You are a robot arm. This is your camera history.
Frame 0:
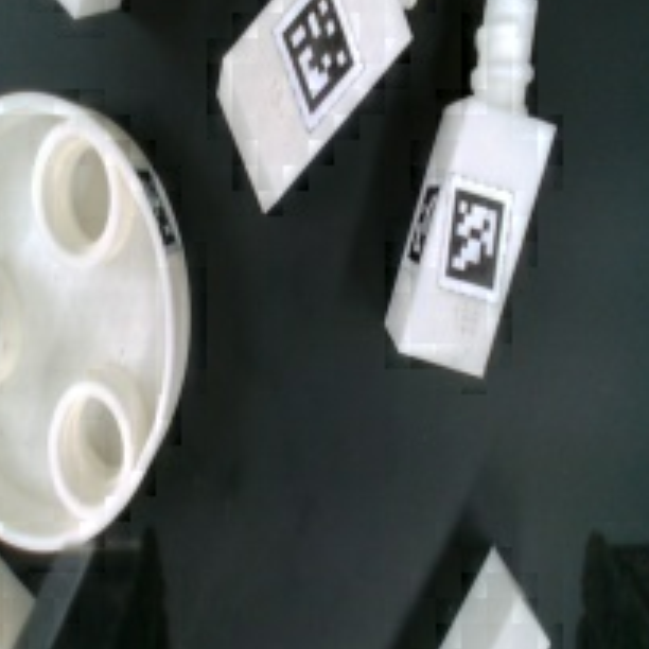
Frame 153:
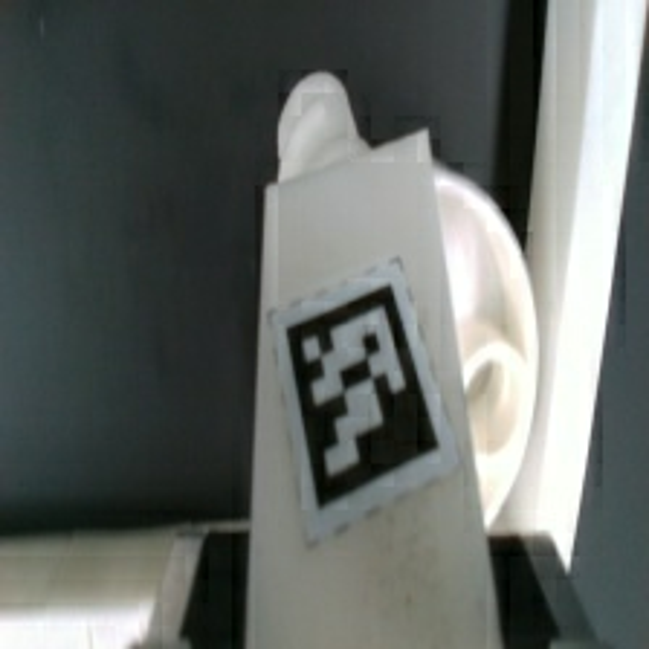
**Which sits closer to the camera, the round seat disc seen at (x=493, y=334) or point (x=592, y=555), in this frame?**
The round seat disc seen at (x=493, y=334).

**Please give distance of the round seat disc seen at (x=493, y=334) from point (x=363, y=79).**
78 millimeters.

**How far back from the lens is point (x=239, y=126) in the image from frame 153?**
181 millimeters.

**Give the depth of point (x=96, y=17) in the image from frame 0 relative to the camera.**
216 millimeters.

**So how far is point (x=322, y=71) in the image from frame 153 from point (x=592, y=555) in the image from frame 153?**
204 millimeters.

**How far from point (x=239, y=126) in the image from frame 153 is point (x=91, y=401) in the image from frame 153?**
91 millimeters.

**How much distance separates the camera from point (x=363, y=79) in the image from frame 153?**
184 millimeters.

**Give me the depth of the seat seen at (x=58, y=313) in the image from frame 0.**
216 millimeters.

